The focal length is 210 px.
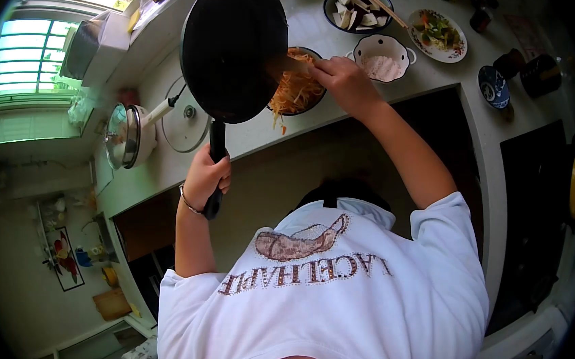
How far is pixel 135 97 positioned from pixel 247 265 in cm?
107.6

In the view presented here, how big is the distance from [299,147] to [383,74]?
0.951 metres

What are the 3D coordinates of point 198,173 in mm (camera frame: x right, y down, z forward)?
(-131, -9, 291)

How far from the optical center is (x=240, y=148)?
1.983ft

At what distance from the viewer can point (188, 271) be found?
0.322 metres

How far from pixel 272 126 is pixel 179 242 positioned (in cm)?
38.2

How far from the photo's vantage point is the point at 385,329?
0.147m

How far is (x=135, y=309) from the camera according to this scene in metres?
1.467

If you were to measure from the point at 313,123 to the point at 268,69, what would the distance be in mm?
186

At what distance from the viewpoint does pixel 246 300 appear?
0.731ft

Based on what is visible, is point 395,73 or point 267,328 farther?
point 395,73

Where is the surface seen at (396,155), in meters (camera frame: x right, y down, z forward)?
(0.162, -0.036, 0.280)

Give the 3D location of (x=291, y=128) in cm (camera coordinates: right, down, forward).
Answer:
(1.1, -13.6, 54.8)

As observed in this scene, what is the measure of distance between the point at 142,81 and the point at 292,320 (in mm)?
1170

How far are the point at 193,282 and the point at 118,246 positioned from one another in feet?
5.479

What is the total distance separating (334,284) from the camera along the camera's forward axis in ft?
0.708

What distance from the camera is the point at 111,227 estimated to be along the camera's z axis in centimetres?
128.2

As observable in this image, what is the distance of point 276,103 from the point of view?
48.1 centimetres

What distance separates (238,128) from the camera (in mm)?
600
